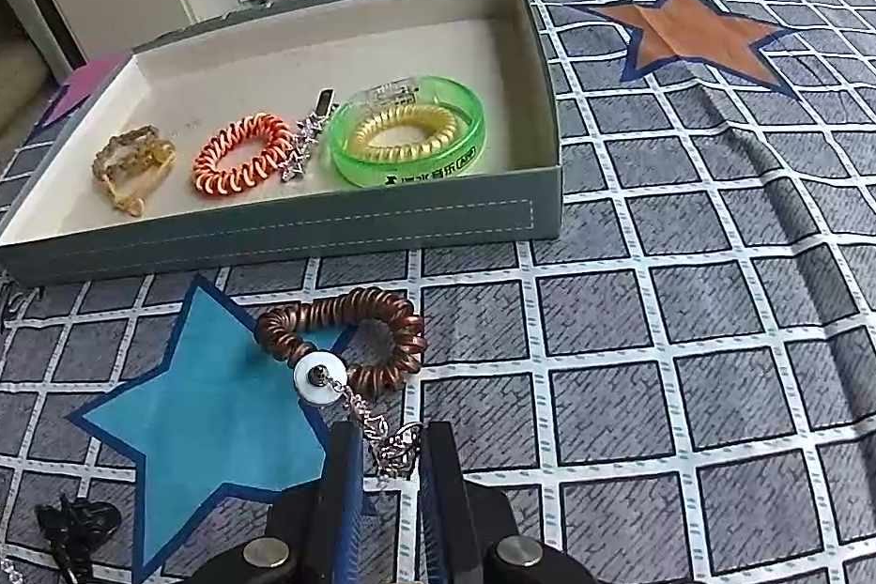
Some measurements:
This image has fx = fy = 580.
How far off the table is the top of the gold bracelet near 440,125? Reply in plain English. It reaches 1.8 cm.
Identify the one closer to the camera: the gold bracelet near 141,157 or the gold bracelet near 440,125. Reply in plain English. Pretty sure it's the gold bracelet near 440,125.
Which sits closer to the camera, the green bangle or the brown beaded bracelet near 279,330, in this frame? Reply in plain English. The brown beaded bracelet is nearer.
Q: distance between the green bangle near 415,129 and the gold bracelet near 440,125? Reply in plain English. That's roughly 1.6 cm.
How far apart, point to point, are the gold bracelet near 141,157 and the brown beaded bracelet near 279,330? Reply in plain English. The distance is about 18.4 cm.
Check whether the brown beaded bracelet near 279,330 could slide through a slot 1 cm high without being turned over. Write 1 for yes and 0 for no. 0
